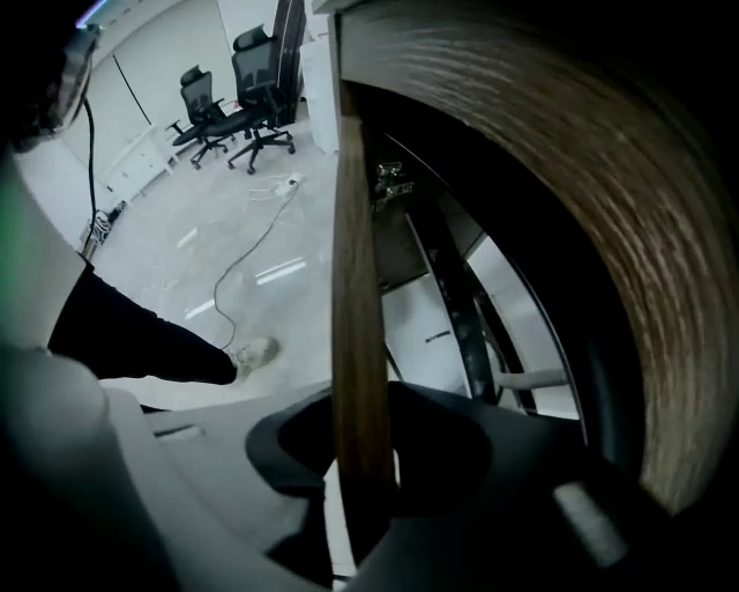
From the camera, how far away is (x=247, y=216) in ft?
3.45

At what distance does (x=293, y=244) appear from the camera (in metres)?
0.98

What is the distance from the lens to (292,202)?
1.08m

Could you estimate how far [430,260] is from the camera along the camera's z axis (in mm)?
215

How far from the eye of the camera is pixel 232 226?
1.03 metres

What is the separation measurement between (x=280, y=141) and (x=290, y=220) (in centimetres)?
105.3

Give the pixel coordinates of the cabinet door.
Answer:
(358,289)

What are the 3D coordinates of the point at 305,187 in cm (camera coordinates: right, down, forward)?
(-50.4, -78.8, 112.9)

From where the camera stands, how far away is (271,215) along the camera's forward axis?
104.5 cm

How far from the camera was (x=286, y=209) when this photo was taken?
1.06 m

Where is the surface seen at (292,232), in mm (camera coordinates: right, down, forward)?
(-503, -382, 998)

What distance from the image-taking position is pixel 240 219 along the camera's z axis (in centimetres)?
104.6
